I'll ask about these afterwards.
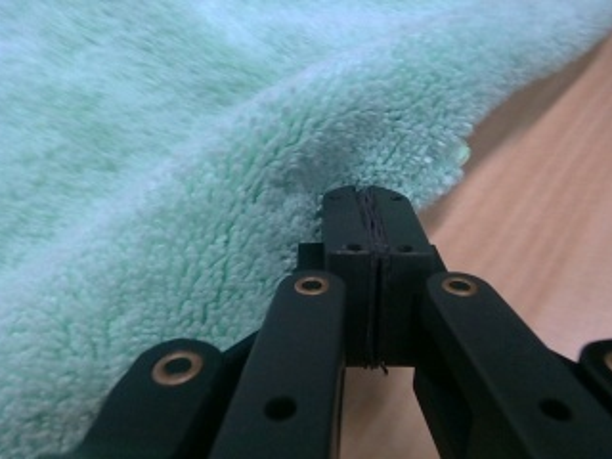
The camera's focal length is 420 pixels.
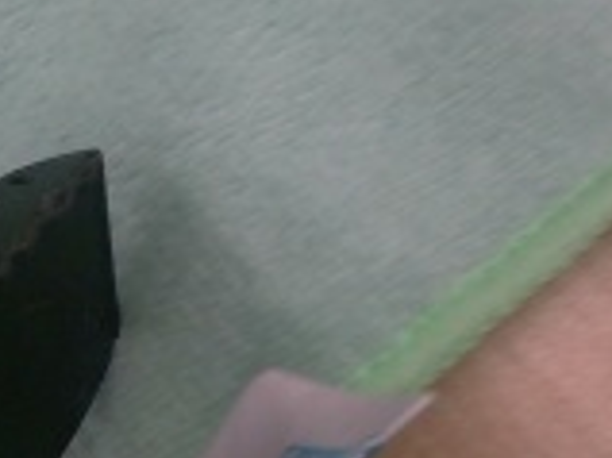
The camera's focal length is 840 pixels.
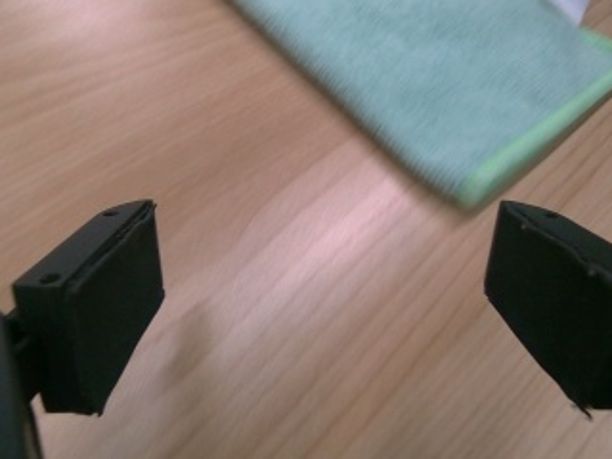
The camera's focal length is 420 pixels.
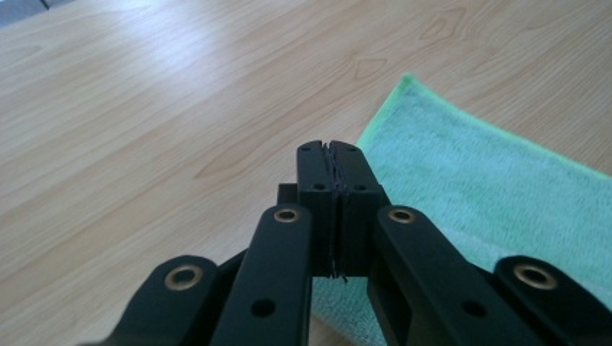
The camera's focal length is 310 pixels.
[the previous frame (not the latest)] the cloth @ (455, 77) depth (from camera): 18cm
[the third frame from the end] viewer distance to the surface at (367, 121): 11cm
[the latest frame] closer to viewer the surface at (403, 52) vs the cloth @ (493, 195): the cloth @ (493, 195)
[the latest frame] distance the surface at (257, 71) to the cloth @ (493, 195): 17cm
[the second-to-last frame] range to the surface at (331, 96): 17cm
